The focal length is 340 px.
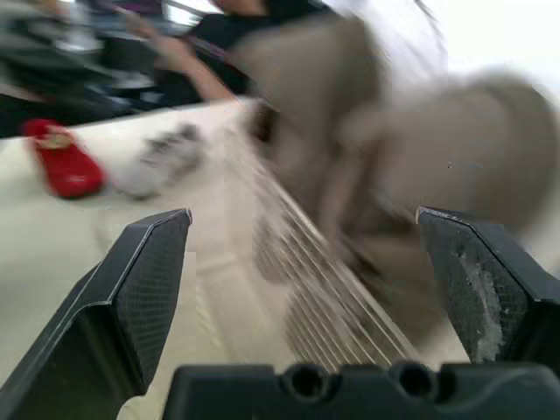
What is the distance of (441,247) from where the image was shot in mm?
91

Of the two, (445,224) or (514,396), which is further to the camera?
(445,224)

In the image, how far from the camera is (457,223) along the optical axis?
3.29 inches

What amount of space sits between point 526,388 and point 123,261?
2.73 inches

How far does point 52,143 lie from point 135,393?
0.48m

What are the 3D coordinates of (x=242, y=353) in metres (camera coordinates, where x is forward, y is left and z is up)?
(0.340, 0.037, -0.144)

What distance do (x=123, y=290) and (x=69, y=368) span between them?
1.5 centimetres

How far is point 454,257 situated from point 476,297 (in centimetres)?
1.2

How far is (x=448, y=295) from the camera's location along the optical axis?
8.7 centimetres

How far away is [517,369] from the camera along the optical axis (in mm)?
47

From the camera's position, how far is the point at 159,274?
7.9cm

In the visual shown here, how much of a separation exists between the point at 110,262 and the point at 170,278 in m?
0.02

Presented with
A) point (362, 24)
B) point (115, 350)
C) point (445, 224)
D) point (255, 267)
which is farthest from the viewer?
point (255, 267)

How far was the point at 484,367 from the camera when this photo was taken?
49mm

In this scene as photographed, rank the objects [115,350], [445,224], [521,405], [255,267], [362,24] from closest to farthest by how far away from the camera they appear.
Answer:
1. [521,405]
2. [115,350]
3. [445,224]
4. [362,24]
5. [255,267]

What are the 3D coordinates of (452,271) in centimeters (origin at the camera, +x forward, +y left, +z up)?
(8.4, -4.3, -1.5)

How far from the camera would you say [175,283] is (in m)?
0.09

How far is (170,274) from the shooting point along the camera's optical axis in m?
0.09

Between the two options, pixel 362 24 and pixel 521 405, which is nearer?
pixel 521 405

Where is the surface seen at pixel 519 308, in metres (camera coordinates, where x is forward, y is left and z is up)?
(0.061, -0.044, -0.018)

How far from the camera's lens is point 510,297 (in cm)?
6.4

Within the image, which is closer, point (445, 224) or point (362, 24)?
point (445, 224)
